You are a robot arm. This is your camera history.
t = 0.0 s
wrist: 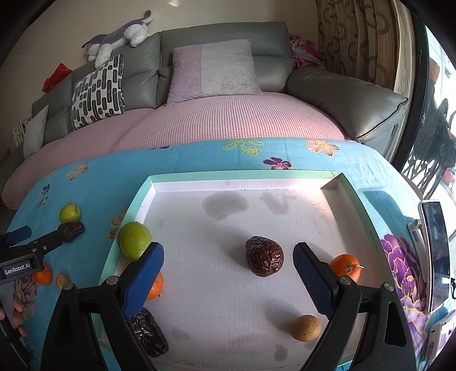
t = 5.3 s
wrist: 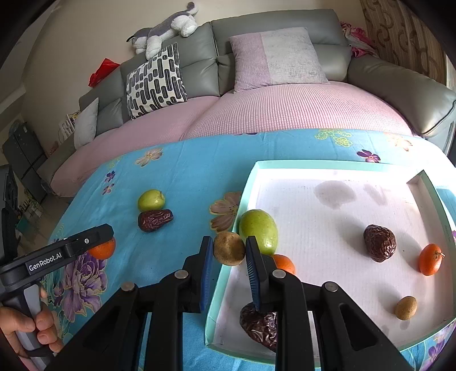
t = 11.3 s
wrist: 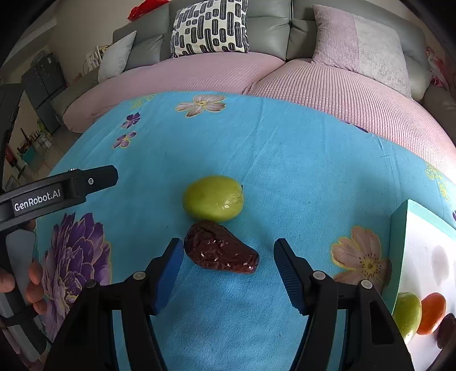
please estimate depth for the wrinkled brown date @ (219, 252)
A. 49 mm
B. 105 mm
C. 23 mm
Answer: B
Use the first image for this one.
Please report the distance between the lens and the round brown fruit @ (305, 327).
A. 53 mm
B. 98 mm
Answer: B
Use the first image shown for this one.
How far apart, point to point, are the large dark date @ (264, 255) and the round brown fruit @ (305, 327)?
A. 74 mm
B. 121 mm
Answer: A
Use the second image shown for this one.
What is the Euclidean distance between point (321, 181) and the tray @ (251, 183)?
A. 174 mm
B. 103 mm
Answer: B
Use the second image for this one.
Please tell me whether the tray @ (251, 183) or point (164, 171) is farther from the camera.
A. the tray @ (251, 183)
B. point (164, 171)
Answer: B
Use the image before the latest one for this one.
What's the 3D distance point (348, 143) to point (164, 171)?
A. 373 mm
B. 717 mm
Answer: A
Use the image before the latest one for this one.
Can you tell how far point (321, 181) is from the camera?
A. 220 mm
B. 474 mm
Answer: A
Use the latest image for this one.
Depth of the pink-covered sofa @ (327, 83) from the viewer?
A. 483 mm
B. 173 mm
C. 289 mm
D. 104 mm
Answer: C
